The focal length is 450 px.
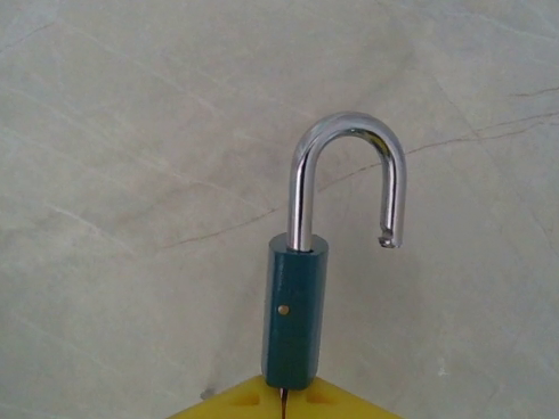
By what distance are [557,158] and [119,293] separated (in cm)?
11.7

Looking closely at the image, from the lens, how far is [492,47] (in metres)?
0.109

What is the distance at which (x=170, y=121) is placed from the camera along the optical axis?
117mm

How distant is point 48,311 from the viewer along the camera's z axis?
0.124 metres

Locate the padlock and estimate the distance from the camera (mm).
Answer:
[296,310], 74 mm

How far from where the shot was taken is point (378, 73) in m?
0.112

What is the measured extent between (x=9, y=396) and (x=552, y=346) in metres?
0.151

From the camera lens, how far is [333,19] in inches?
4.39

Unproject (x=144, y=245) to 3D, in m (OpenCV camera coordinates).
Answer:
(-0.036, 0.010, 0.120)

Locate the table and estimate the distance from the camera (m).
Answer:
(87, 128), 0.119 m

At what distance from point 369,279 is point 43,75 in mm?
101

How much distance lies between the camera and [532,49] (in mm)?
108

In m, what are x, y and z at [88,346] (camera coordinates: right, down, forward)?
(-0.054, 0.039, 0.123)

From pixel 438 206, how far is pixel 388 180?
0.117 ft

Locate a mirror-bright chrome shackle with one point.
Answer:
(304, 185)

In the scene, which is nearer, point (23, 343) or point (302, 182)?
point (302, 182)

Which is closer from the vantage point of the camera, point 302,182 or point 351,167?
point 302,182

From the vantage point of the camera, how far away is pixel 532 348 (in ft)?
0.370

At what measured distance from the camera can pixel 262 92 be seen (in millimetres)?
114
